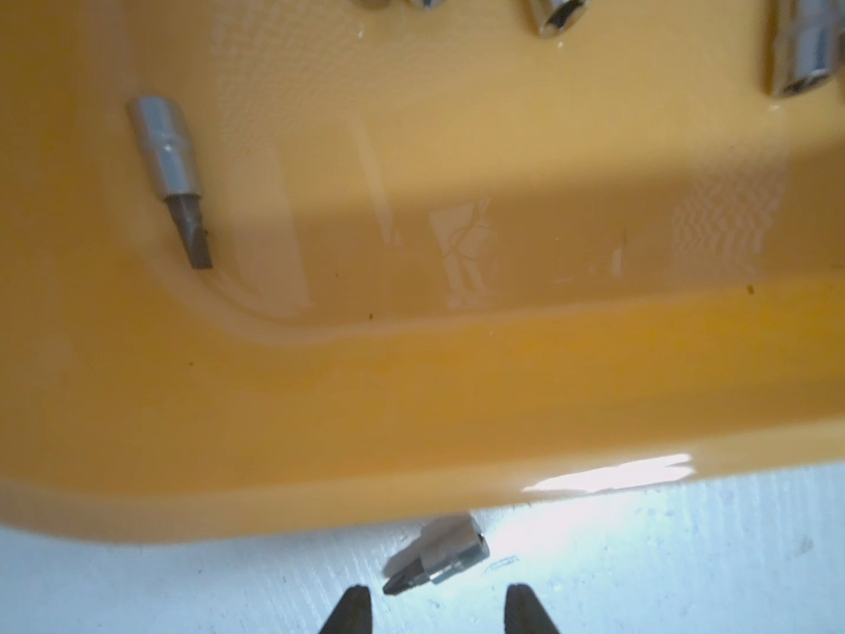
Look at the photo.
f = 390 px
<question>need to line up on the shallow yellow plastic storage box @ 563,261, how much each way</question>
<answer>right: 0.042 meters; up: 0.063 meters</answer>
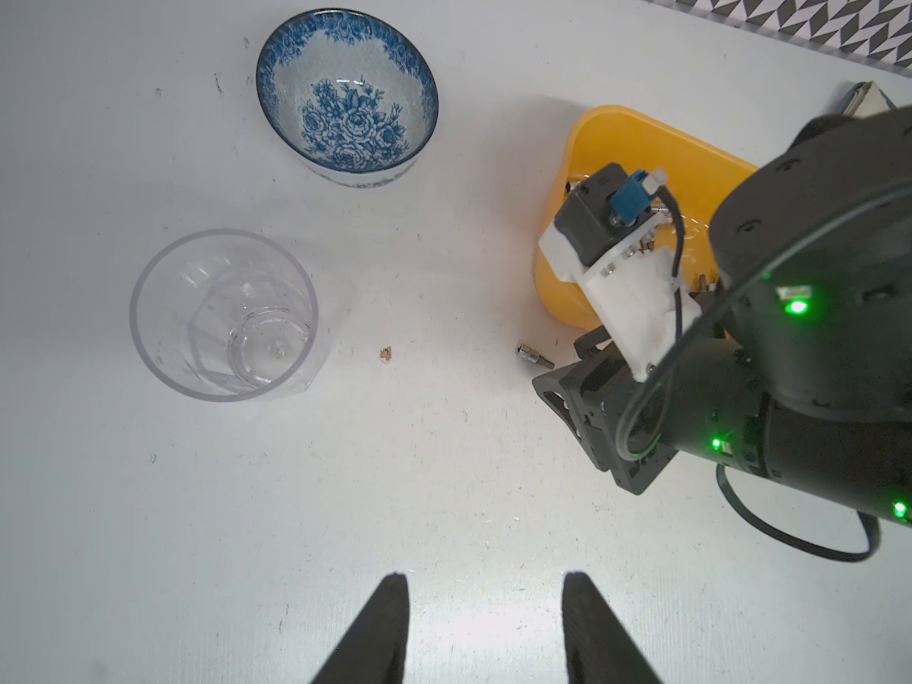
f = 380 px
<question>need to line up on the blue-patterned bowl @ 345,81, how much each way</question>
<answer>left: 0.084 meters; up: 0.132 meters</answer>
